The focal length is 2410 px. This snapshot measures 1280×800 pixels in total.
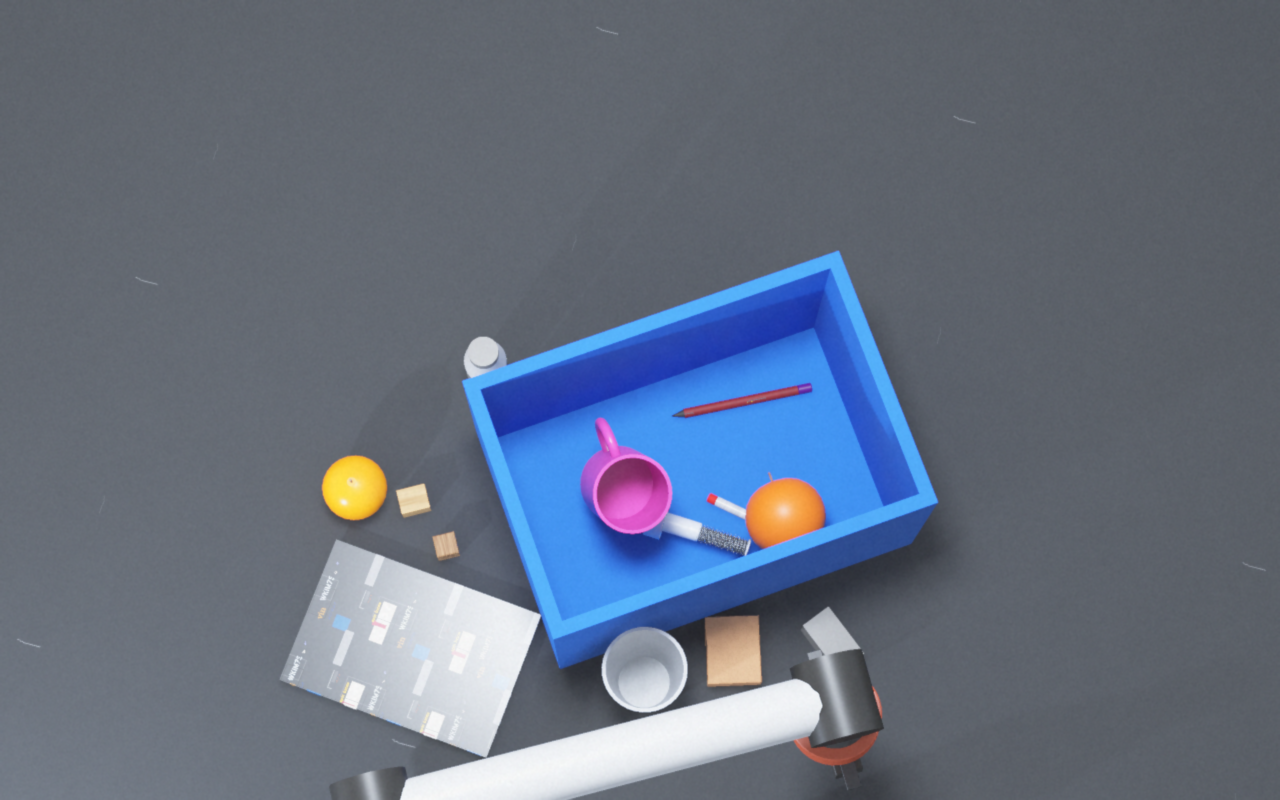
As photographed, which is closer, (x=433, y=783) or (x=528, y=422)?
(x=433, y=783)

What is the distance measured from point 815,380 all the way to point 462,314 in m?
0.37

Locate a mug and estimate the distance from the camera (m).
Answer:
[624, 485], 2.429 m

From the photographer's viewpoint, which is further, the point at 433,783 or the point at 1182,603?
the point at 1182,603

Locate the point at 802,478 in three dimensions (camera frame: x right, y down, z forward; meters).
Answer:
(0.167, 0.081, 2.472)

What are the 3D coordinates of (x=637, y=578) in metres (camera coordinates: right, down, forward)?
(-0.003, 0.181, 2.448)

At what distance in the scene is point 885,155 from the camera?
2.56 metres

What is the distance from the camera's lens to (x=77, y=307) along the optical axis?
8.251 ft

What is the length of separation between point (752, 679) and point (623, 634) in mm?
158

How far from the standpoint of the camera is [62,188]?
2.54m

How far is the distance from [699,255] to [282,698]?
0.63m

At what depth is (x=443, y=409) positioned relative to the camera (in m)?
2.49

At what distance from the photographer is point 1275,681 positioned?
242.9 cm

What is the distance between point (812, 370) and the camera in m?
2.50

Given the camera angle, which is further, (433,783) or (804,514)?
(804,514)

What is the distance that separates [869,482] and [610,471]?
10.60 inches

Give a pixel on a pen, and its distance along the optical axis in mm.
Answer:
(744,401), 2481 mm

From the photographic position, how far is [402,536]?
2.46m

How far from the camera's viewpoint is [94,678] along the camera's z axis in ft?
7.96
